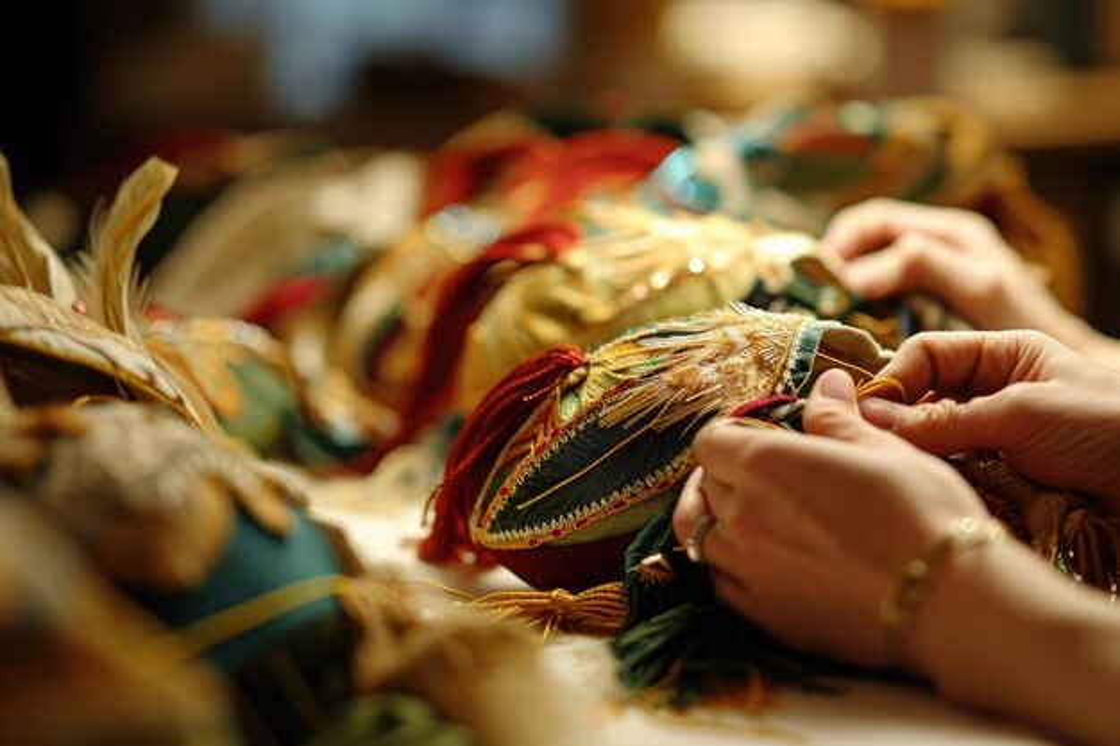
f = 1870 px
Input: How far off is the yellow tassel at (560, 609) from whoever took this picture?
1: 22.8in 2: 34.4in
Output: 1
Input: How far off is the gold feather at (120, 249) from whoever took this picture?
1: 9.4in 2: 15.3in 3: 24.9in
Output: 3
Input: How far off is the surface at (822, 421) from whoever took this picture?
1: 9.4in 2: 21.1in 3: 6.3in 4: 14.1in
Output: 2
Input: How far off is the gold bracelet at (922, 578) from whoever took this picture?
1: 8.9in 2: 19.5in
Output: 2
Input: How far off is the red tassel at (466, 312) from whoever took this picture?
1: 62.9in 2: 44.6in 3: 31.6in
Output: 3
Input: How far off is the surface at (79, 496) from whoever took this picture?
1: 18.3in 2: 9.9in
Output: 1
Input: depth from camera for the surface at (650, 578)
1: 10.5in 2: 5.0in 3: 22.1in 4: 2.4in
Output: 3
